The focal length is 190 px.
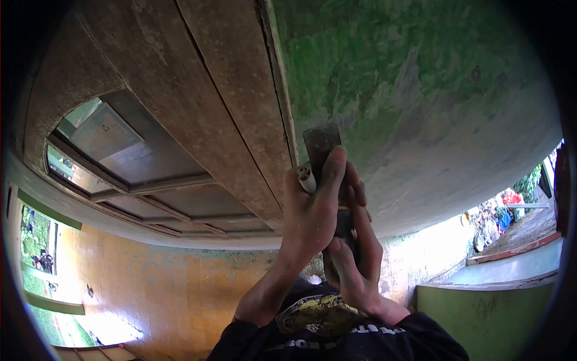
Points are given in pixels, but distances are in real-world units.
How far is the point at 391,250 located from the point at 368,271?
5.698ft

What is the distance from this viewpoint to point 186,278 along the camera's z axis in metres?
1.640

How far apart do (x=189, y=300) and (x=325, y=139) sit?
2.099 metres

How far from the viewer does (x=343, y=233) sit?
0.622 feet

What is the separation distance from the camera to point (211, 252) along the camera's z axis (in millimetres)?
1715

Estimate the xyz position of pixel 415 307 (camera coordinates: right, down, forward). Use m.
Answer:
(1.368, 1.252, 1.293)

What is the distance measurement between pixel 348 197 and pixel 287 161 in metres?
0.094

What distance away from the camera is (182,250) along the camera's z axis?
5.819 ft

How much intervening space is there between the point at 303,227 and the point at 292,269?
5.5 centimetres

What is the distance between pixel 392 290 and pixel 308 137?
1867 millimetres

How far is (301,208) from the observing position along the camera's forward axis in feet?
0.560

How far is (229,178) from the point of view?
29.0 centimetres

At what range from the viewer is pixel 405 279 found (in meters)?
1.386

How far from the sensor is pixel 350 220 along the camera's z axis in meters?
0.189

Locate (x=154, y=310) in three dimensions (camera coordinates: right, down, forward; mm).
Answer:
(-1622, 1485, 1447)

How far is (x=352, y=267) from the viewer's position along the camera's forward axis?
0.575 feet

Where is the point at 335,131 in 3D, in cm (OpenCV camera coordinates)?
(4.9, -5.9, 17.7)
